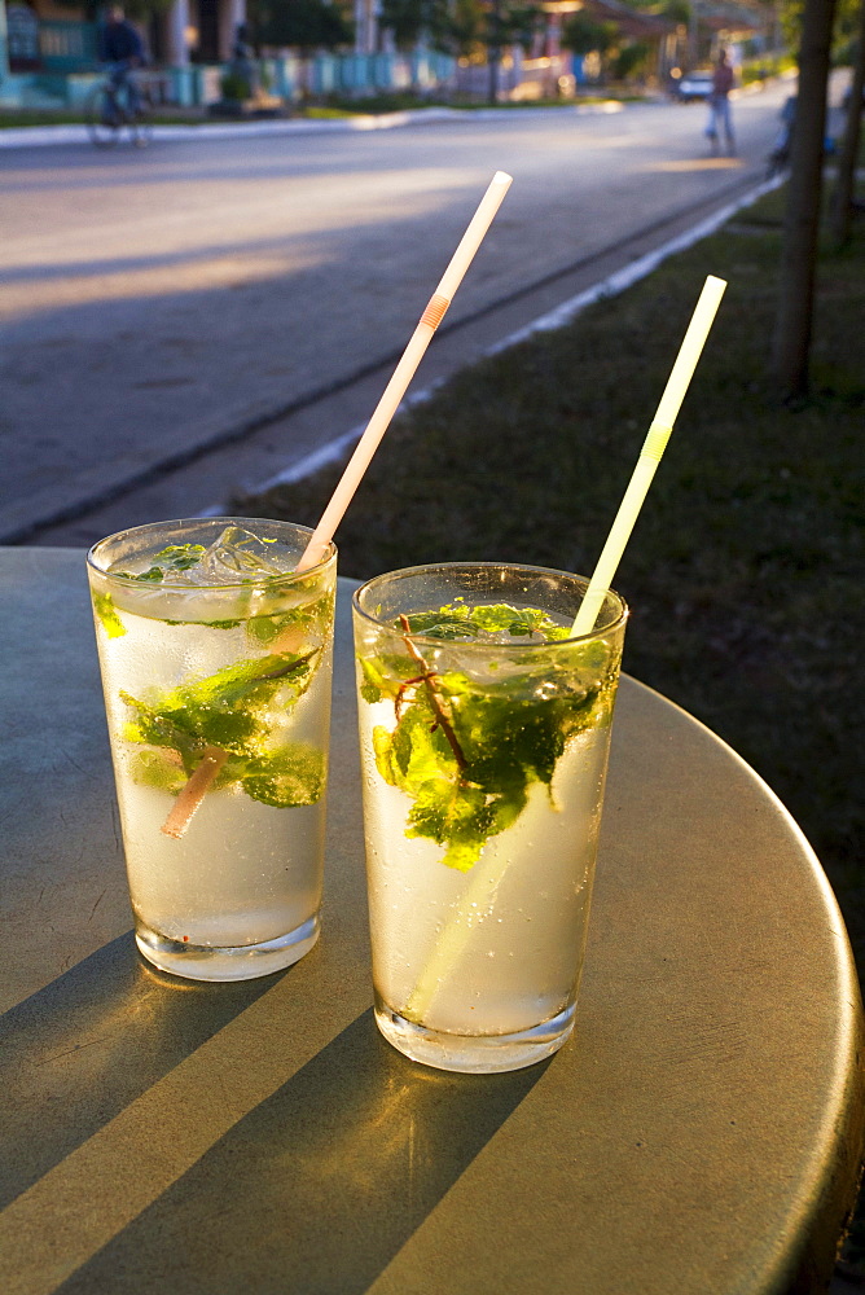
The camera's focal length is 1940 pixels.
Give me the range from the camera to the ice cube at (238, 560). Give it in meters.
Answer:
0.546 m
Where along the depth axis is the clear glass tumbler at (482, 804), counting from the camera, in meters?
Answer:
0.489 m
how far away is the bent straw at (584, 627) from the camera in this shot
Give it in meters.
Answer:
0.495 m
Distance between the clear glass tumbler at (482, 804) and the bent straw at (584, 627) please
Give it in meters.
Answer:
0.052 m
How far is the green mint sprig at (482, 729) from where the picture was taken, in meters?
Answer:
0.482 m
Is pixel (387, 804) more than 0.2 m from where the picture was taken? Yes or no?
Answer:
Yes
